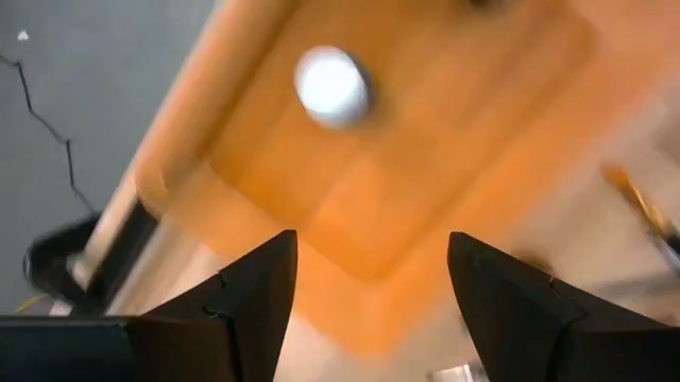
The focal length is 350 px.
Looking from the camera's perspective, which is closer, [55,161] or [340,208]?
[340,208]

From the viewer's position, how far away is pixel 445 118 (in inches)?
9.09

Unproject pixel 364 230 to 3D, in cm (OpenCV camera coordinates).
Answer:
(1.7, 2.8, 25.9)

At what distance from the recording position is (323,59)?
137mm

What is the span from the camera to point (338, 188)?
25.4 centimetres

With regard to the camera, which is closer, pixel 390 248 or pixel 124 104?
pixel 390 248

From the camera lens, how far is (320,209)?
259mm

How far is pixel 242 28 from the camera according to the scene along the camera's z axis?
0.657 ft

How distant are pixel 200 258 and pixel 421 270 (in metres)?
0.18

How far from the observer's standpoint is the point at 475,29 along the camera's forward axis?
0.705 ft

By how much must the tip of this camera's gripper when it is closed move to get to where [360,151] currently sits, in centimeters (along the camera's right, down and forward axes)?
(0.3, -4.9, 13.5)

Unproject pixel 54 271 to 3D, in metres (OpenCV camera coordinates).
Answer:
(-0.234, 0.063, 0.277)

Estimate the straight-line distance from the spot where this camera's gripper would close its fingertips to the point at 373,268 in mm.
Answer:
161

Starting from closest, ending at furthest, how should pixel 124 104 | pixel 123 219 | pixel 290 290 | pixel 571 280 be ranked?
pixel 290 290 < pixel 571 280 < pixel 123 219 < pixel 124 104

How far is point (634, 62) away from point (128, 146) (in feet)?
4.47

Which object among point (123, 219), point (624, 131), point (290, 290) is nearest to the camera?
point (290, 290)

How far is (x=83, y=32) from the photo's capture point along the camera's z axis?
1122 mm

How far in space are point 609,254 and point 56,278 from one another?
1.378ft

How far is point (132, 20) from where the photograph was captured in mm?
1089

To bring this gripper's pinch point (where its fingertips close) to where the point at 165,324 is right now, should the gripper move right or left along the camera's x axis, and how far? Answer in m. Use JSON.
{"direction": "left", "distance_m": 0.032}

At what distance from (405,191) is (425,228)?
3.2 centimetres

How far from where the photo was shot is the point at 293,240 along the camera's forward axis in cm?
10.2

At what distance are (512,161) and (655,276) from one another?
5.09 inches

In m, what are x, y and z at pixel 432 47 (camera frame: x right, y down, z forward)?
(0.058, -0.095, 0.221)

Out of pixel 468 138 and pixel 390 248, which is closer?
pixel 468 138

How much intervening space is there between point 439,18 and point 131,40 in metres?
1.22

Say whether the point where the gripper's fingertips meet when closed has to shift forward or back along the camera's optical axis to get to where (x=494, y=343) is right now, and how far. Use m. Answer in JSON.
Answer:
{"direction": "back", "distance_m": 0.031}
